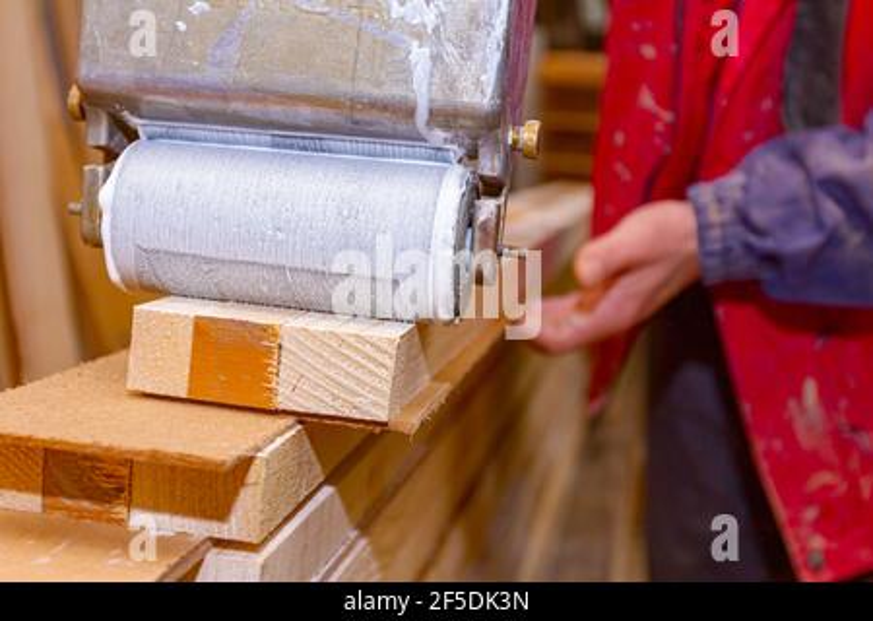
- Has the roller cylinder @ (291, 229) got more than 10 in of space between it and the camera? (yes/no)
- Yes
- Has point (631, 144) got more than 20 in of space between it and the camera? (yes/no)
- Yes
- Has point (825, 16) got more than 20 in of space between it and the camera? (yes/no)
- Yes
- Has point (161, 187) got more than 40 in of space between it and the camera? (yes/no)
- No
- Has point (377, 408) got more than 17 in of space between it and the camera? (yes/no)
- Yes
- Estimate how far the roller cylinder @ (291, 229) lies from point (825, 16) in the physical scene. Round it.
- Approximately 39 cm.
